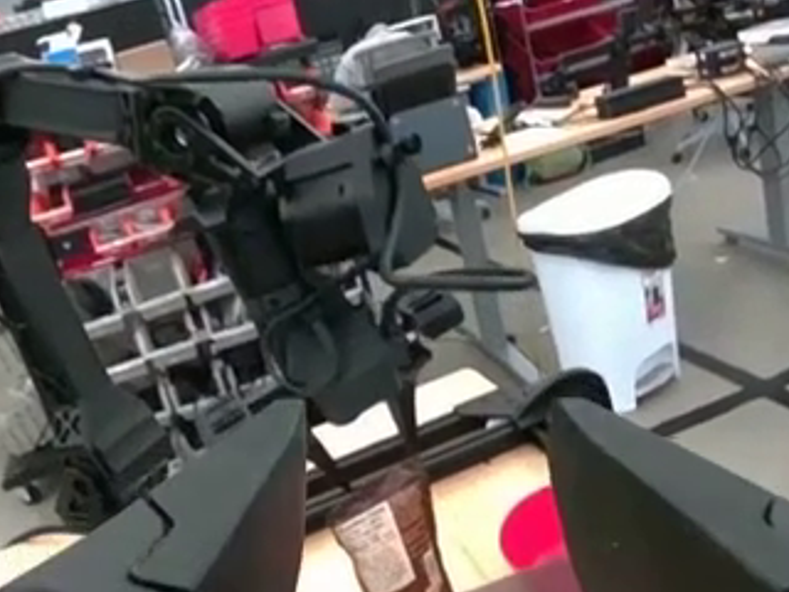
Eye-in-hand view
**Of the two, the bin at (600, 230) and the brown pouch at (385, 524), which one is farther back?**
It would be the bin.

